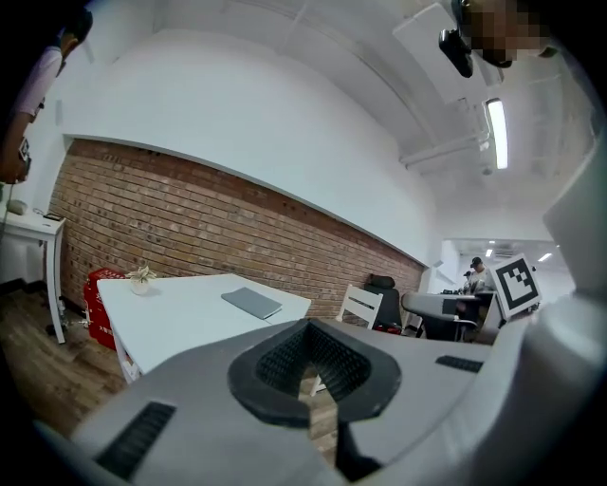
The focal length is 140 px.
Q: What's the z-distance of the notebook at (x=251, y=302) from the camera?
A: 0.545 meters
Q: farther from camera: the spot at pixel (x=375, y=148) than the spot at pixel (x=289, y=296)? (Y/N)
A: Y
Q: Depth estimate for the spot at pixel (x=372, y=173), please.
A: 1.442 meters
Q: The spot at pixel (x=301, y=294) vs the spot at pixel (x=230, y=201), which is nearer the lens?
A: The spot at pixel (x=230, y=201)
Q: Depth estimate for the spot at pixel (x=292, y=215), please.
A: 1.172 meters
